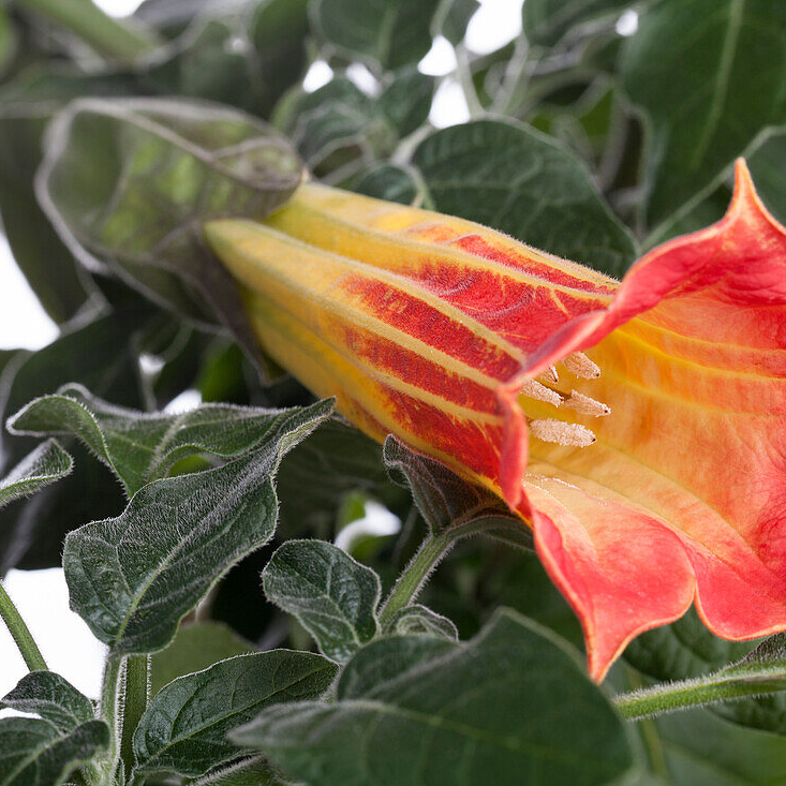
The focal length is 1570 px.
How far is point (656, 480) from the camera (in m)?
0.310
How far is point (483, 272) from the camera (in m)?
0.300
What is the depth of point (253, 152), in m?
0.385
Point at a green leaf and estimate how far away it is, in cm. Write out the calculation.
Location: (139, 432)
Endpoints: (8, 423), (255, 439)
Size in the image = √((255 − 8)² + (439 − 423)²) = 248 px
Actual size ≈ 5.1 cm
Depth = focal length × actual size ÷ size in the image = 1570 × 5.1 ÷ 248 = 32.3 cm
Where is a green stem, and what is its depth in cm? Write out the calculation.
Location: (134, 703)
Endpoints: (125, 770), (139, 655)
Size in the image = √((139 − 125)² + (770 − 655)²) = 116 px
Actual size ≈ 2.2 cm
Depth = focal length × actual size ÷ size in the image = 1570 × 2.2 ÷ 116 = 29.8 cm
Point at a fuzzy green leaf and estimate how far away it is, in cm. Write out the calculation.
Location: (179, 539)
Endpoints: (87, 622), (332, 402)
Size in the image = √((332 − 87)² + (622 − 402)²) = 329 px
Actual size ≈ 6.0 cm
Depth = focal length × actual size ÷ size in the image = 1570 × 6.0 ÷ 329 = 28.6 cm
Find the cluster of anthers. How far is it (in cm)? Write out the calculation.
Location: (565, 400)
Endpoints: (561, 444), (573, 352)
Size in the image = √((573 − 561)² + (444 − 352)²) = 93 px
Actual size ≈ 1.9 cm
Depth = focal length × actual size ÷ size in the image = 1570 × 1.9 ÷ 93 = 32.1 cm
